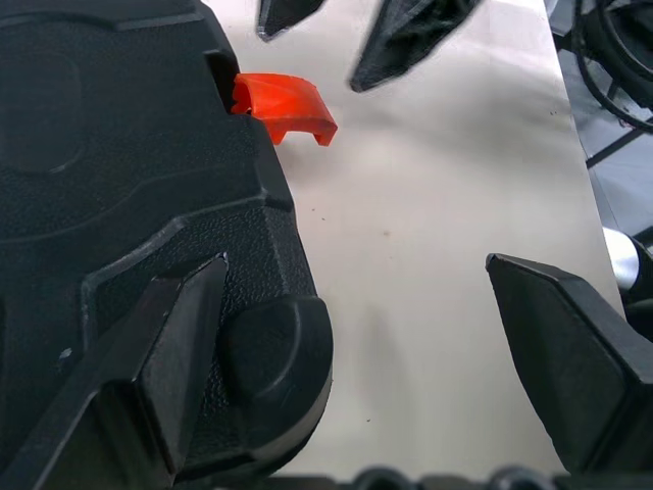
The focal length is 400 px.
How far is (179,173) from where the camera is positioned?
0.366ft

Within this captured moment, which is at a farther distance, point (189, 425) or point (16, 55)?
point (16, 55)

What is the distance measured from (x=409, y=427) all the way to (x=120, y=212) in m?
0.109

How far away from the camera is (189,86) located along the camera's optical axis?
0.433 feet

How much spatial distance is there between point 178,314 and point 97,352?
0.54 inches

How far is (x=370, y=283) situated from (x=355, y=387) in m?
0.042

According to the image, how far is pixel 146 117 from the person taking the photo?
12.2 centimetres

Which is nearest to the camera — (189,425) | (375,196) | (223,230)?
(189,425)

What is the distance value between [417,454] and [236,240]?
88 millimetres

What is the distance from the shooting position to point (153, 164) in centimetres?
11.2

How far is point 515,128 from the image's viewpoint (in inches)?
9.02

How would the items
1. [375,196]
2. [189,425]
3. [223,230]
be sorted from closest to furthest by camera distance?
1. [189,425]
2. [223,230]
3. [375,196]

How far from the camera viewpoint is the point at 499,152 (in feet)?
0.709

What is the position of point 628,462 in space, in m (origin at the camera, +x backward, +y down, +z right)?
(-0.061, 0.033, 0.046)

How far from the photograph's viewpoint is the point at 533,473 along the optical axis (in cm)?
5.0

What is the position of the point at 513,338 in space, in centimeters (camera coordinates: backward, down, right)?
(-9.0, 2.0, 4.2)

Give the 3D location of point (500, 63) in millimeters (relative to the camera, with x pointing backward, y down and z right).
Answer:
(-262, -121, 114)

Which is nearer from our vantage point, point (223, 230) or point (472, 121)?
point (223, 230)

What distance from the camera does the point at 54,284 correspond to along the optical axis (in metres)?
0.091

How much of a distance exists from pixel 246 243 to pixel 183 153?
35mm

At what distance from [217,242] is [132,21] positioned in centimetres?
10.2

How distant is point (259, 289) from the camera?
0.098 m

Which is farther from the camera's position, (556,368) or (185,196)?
(185,196)
